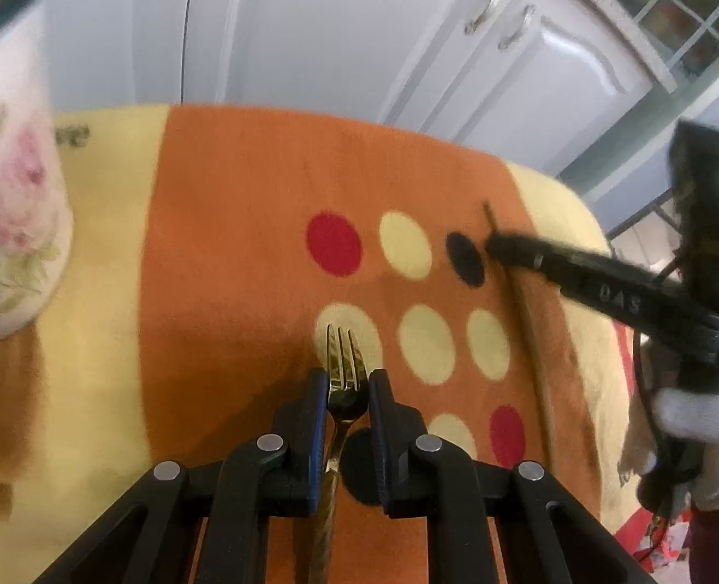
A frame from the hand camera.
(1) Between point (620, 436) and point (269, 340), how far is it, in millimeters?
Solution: About 274 mm.
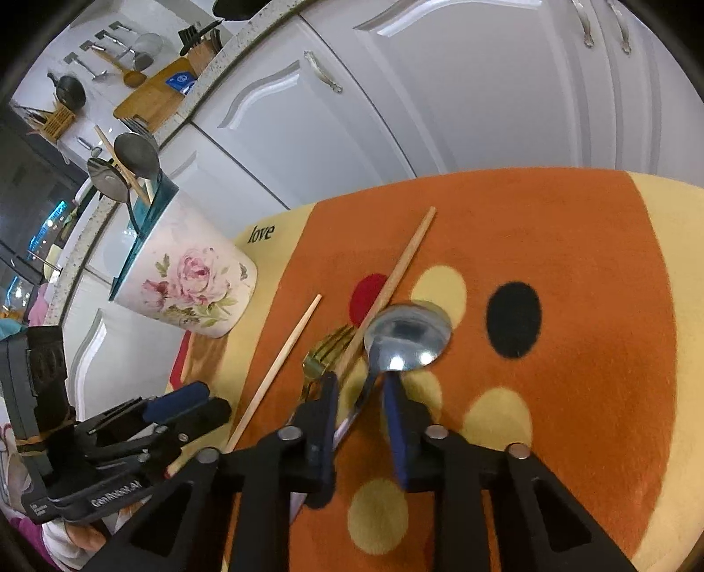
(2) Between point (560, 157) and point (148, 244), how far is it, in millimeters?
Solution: About 599 mm.
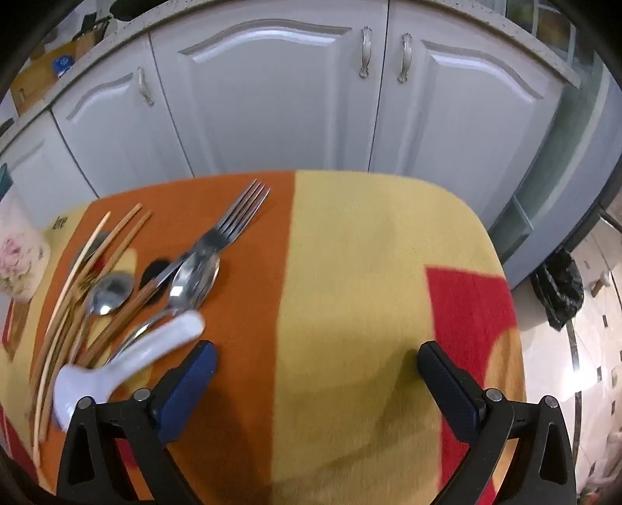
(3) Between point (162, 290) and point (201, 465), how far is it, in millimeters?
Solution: About 109 mm.
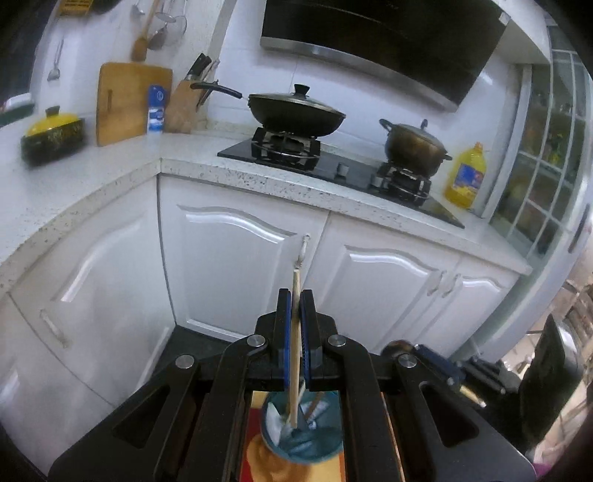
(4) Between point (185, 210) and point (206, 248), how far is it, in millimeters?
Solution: About 125 mm.
